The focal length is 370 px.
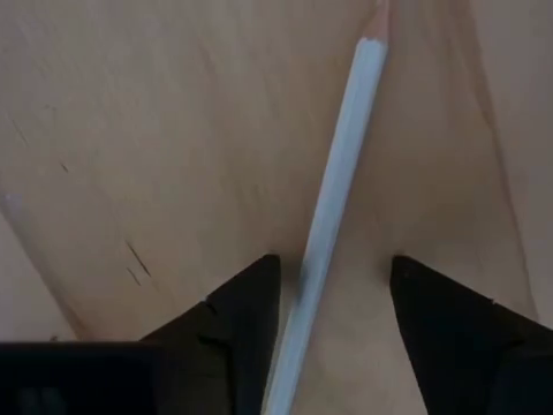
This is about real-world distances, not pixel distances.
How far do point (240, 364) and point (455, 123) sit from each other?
73 mm

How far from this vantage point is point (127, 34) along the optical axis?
0.089m

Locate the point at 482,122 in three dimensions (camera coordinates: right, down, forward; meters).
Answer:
(0.051, -0.021, 0.088)

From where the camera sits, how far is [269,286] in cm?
8.6

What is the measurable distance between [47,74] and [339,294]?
9.2cm

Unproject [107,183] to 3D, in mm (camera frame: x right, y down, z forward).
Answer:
(-43, -6, 100)

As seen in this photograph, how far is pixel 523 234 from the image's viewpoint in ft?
0.310

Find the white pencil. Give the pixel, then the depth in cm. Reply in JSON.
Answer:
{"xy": [331, 208], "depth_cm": 9.6}

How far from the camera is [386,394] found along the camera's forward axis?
0.369ft

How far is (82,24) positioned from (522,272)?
128 millimetres

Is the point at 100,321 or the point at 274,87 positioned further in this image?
the point at 100,321

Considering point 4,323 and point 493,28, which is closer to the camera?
point 493,28

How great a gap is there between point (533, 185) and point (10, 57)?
132 millimetres

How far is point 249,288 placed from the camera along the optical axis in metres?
0.081

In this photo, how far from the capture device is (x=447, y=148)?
0.296ft

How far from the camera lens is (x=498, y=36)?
82 millimetres

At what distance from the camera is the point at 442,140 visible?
9.0 centimetres

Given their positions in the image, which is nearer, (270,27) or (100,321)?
(270,27)
